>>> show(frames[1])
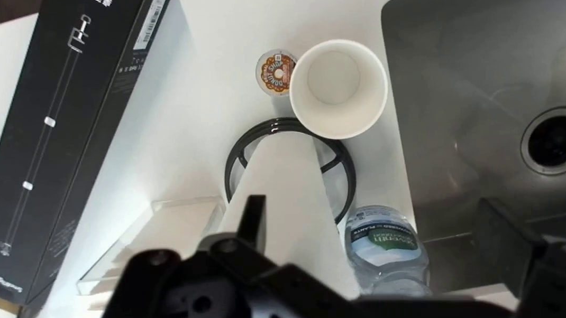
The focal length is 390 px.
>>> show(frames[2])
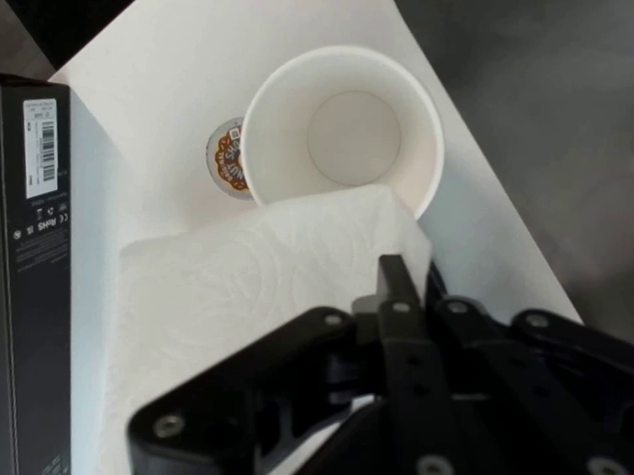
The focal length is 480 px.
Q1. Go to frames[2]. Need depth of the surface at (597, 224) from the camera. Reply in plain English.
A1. That's 50.1 cm.

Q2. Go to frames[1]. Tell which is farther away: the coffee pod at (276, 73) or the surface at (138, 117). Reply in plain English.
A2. Looks like the surface at (138, 117).

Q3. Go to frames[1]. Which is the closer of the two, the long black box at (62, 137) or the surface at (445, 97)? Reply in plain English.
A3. The long black box at (62, 137).

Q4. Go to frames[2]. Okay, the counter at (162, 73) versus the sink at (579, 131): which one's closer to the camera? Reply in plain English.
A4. The counter is nearer.

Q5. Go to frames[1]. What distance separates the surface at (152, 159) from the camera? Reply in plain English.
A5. The camera is 51.0 cm from the surface at (152, 159).

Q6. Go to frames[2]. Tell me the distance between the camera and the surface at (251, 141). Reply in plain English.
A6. 24.1 cm.

